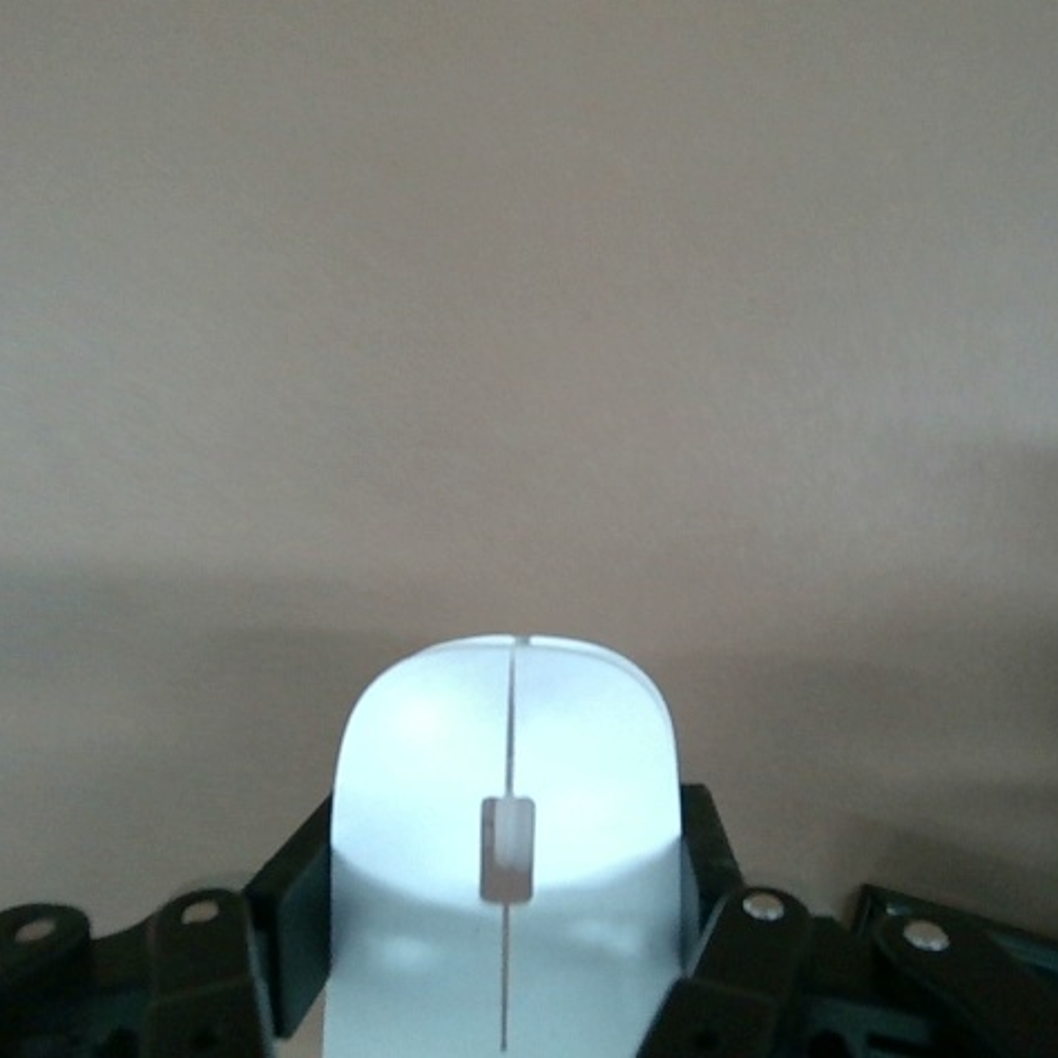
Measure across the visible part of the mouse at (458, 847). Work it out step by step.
True span ≈ 5.4 cm
Edges: (331, 847), (679, 847)
Apparent span = 679 - 331 = 348 px
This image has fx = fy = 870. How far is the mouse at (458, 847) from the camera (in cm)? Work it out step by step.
Depth = focal length · true span / apparent span = 870 · 5.4 / 348 = 13.5 cm
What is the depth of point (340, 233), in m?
0.24
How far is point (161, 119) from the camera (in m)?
0.24
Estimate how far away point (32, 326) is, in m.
0.24
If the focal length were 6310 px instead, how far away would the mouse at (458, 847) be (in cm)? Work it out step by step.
Depth = focal length · true span / apparent span = 6310 · 5.4 / 348 = 97.9 cm
